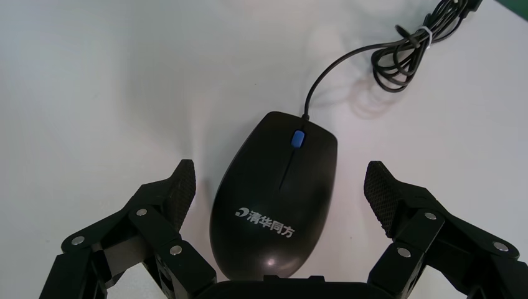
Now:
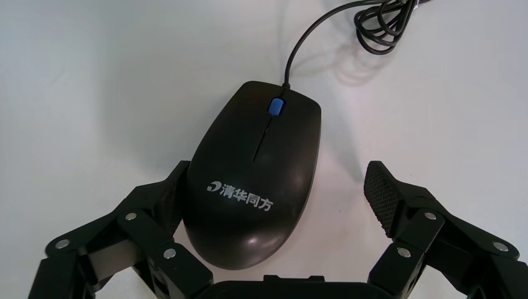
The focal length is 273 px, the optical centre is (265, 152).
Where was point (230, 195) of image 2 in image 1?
[256, 222]
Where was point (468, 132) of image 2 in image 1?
[472, 169]
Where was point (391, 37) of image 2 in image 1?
[403, 77]
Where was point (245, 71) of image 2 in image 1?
[267, 100]
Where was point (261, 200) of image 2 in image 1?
[284, 228]
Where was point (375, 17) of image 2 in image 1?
[390, 55]
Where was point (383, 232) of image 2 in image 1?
hidden
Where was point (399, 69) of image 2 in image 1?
[410, 105]
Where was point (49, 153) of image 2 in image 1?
[89, 168]
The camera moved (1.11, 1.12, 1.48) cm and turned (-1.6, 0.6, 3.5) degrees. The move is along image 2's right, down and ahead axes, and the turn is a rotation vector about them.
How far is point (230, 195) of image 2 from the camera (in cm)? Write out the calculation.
Match in image 1: (256, 222)
Lens distortion: small
Without the rotation = (256, 222) rotated by (1.6, -0.6, -3.5) degrees = (257, 214)
Disparity in x = 257 - 230 = 27 px
Pixels from centre = 257 - 265 = -8 px
Depth = (focal length * move right - pixels from centre * move ahead) / disparity = (273 * 1.11 - (-8) * 1.48) / 27 = (303.03 - (-11.84)) / 27 = 314.87 / 27 = 11.7 cm
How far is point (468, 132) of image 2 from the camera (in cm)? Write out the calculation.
Match in image 1: (472, 169)
Lens distortion: small
Without the rotation = (472, 169) rotated by (1.6, -0.6, -3.5) degrees = (468, 149)
Disparity in y = 149 - 132 = 17 px
Pixels from centre = 149 - 152 = -3 px
Depth = (focal length * move down - pixels from centre * move ahead) / disparity = (273 * 1.12 - (-3) * 1.48) / 17 = (305.76 - (-4.44)) / 17 = 310.2 / 17 = 18.2 cm
